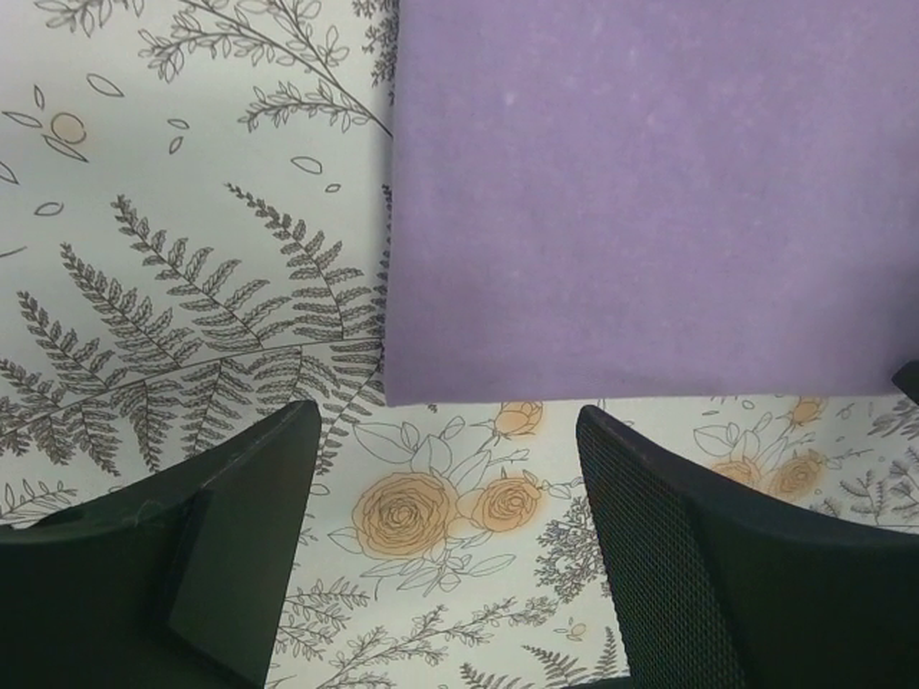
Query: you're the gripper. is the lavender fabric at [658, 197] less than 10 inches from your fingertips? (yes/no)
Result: Yes
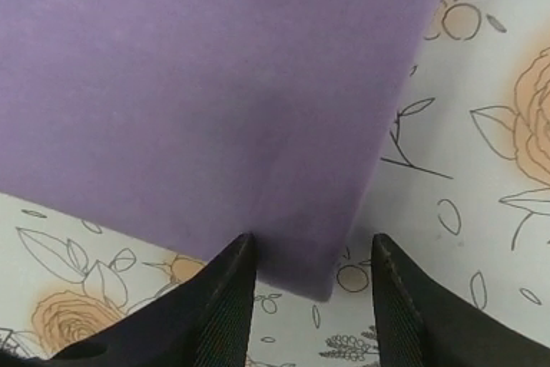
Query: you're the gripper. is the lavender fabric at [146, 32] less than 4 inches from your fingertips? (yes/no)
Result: Yes
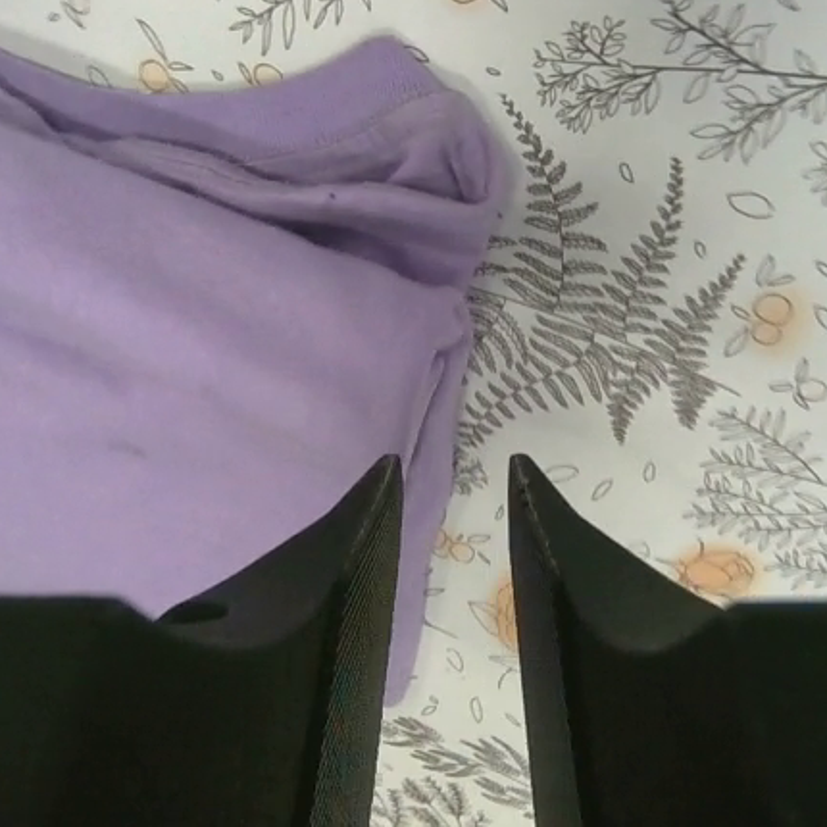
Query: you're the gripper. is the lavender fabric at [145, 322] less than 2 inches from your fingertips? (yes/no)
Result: No
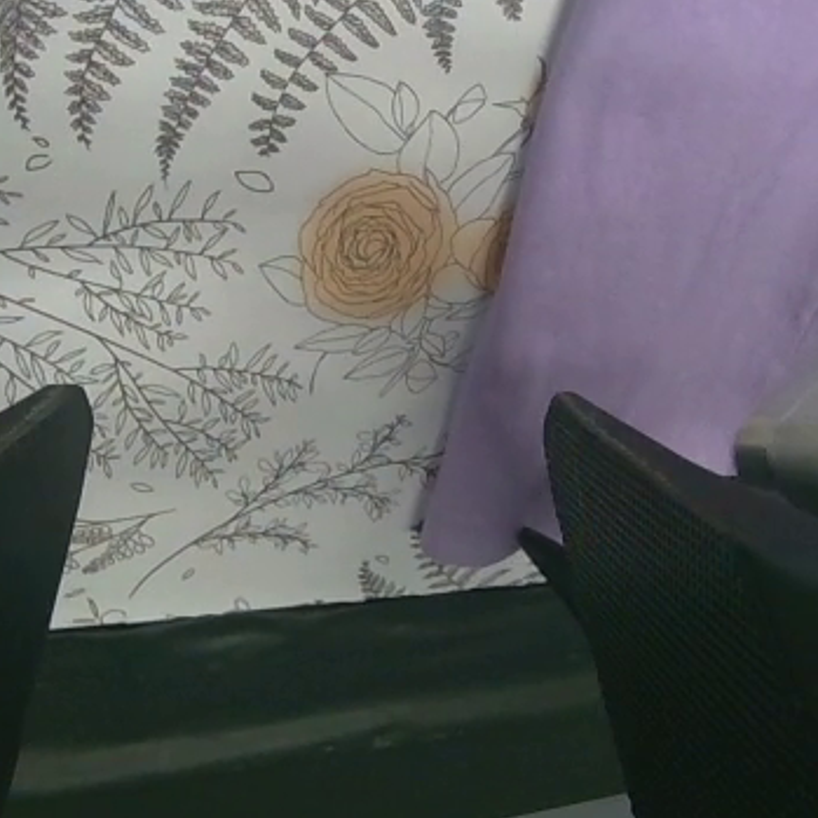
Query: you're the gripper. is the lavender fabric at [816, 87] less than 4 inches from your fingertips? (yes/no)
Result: No
